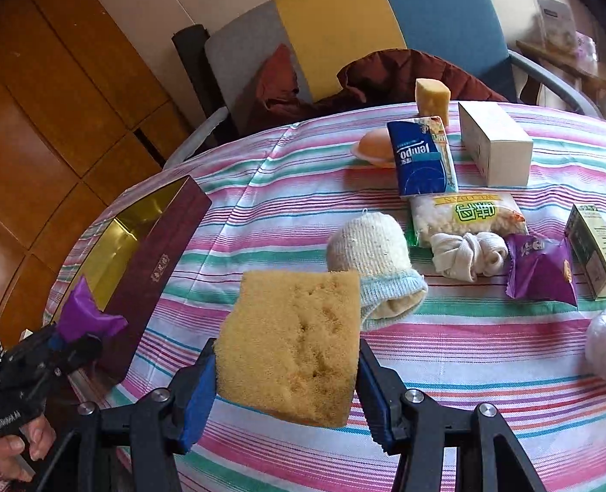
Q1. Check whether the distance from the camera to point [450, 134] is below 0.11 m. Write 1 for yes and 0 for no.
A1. 0

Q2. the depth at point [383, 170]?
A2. 0.265 m

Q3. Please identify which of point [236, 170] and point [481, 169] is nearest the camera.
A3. Point [481, 169]

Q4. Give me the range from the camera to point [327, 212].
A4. 0.252 m

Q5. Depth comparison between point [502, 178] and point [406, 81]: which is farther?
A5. Point [406, 81]

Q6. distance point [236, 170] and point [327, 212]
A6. 0.212 m

